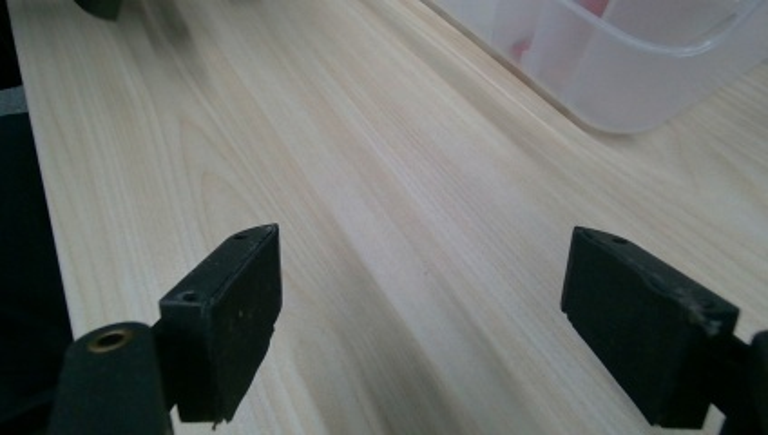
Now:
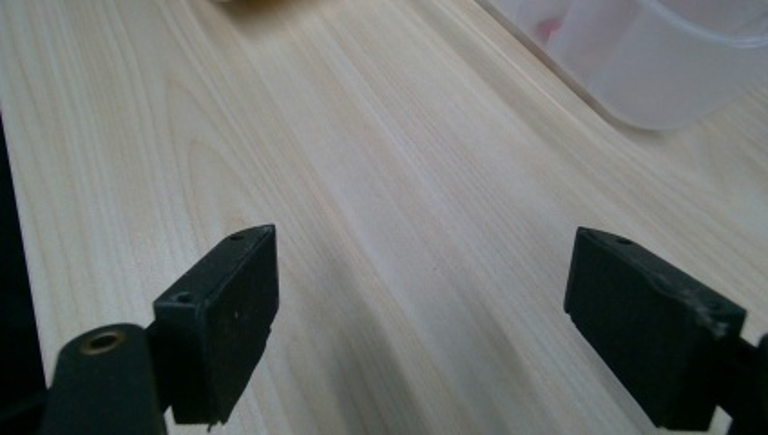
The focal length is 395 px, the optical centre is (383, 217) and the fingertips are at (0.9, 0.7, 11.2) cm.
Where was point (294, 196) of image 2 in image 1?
[296, 215]
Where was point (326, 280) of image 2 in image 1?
[328, 288]
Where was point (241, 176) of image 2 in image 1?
[249, 201]
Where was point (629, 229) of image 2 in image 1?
[606, 226]
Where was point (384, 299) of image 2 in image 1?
[381, 303]
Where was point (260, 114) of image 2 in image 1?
[264, 144]
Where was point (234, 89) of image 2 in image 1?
[239, 123]
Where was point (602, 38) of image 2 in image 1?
[566, 55]
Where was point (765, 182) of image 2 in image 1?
[733, 175]
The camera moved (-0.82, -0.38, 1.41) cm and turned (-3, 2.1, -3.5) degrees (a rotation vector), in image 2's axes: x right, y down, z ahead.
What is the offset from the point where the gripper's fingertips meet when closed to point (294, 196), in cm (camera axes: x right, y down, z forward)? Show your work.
Same point in image 1: (296, 215)
Lens distortion: small, but there's too little parallax to triangulate reliably
Depth ≈ 15.2 cm
Right of the camera = (x − centre x) × depth ÷ focal length = (294 − 383) × 15.2 ÷ 395 = -3.4 cm
Down from the camera = (y − centre y) × depth ÷ focal length = (196 − 217) × 15.2 ÷ 395 = -0.8 cm
From the fingertips = (right, down, depth) − fingertips = (-3.4, -0.8, 15.2) − (0.9, 0.7, 11.2) = (-4.3, -1.5, 4.0) cm
Between the fingers? no
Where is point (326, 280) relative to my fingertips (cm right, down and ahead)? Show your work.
Same point in image 1: (328, 288)
Lens distortion: small
With the camera's turn undone = (328, 288) rotated by (3, -2.1, 3.5) degrees = (310, 263)
Shift in y = 263 − 280 = -17 px
Pixels from centre = 263 − 217 = 46 px
Depth = (focal length × move down − pixels from centre × move ahead) ÷ shift = (395 × (-0.38) − 46 × 1.41) ÷ (-17) = (-150.1 − 64.86) ÷ (-17) = -214.96 ÷ (-17) = 12.6 cm
Right of the camera = (x − centre x) × depth ÷ focal length = (326 − 383) × 12.6 ÷ 395 = -1.8 cm
Down from the camera = (y − centre y) × depth ÷ focal length = (280 − 217) × 12.6 ÷ 395 = 2.0 cm
From the fingertips = (right, down, depth) − fingertips = (-1.8, 2.0, 12.6) − (0.9, 0.7, 11.2) = (-2.7, 1.3, 1.4) cm
Between the fingers? maybe
